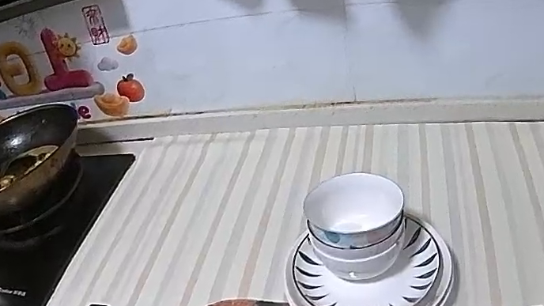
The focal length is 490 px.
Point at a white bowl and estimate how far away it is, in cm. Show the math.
Location: (350, 212)
Opposite edges: (304, 210), (402, 210)
Size in the image = 402 − 304 = 98 px
Real size ≈ 11.3 cm
Distance = focal length × real size / size in the image = 490 × 11.3 / 98 = 56.5 cm
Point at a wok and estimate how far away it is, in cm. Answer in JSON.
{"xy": [12, 162], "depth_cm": 82.2}
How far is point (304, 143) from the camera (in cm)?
87.4
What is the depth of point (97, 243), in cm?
74.3
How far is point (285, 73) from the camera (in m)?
0.861
